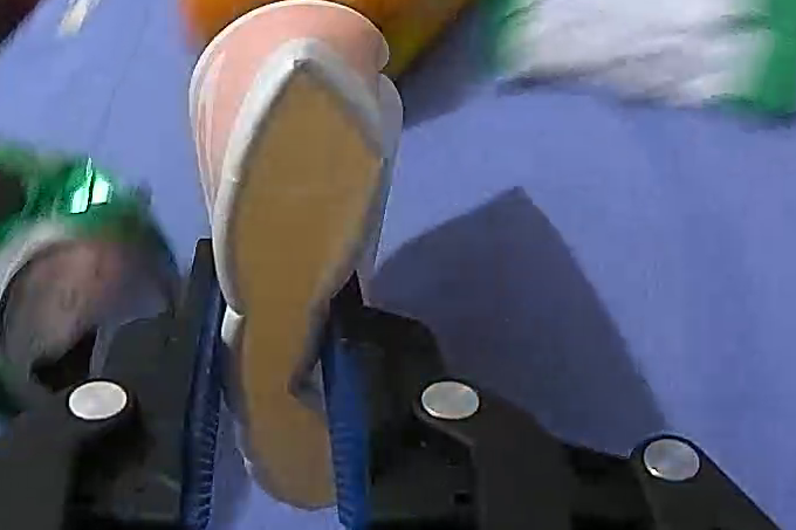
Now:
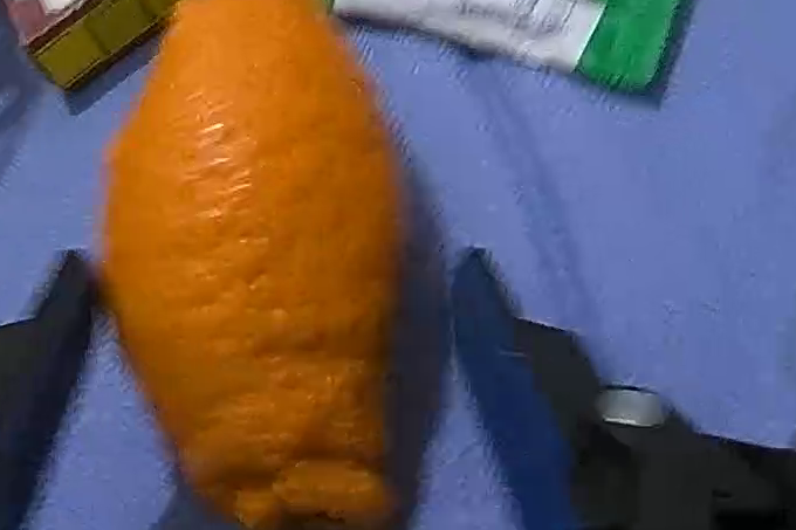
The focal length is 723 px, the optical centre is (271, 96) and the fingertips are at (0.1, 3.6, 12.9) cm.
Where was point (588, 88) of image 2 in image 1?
[749, 118]
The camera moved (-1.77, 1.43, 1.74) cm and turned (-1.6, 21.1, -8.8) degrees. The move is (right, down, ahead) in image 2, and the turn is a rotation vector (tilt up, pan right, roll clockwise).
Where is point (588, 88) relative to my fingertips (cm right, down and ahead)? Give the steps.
Match in image 1: (749, 118)
Lens distortion: too large to triangulate
Depth ≈ 14.3 cm
Right of the camera ≈ 6.7 cm
Down from the camera ≈ -0.2 cm
Offset = (right, down, depth) - fingertips = (6.7, -0.2, 14.3) - (0.1, 3.6, 12.9) = (6.6, -3.8, 1.4) cm
Between the fingers? no
